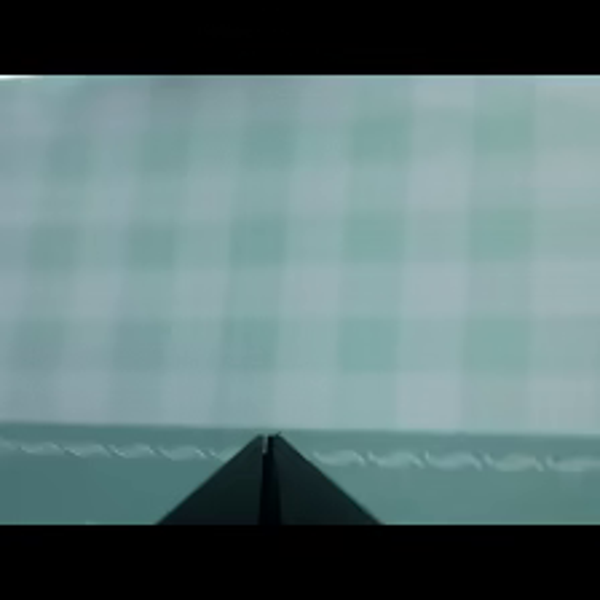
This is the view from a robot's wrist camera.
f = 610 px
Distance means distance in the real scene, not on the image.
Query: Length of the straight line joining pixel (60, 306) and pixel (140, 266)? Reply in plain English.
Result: Somewhere around 0.070 m.
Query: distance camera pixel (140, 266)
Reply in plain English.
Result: Pixel (140, 266) sits about 0.459 m away.
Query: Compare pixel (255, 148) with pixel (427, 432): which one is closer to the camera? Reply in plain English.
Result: I'd say pixel (427, 432).
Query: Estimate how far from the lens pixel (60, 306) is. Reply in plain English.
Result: Looks like 0.467 m.
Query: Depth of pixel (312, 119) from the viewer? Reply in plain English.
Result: About 0.449 m.
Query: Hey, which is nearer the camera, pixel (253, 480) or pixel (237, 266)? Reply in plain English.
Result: The closer one is pixel (253, 480).
